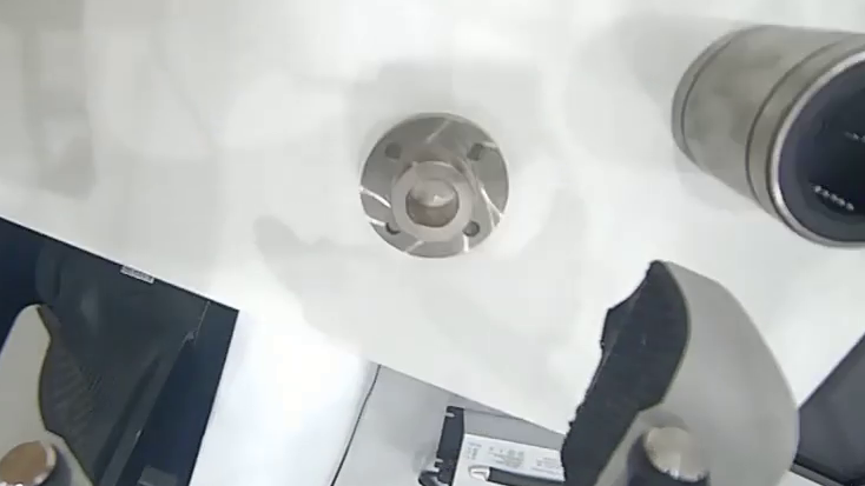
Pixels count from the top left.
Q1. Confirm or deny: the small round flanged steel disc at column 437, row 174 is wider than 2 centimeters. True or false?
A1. True.

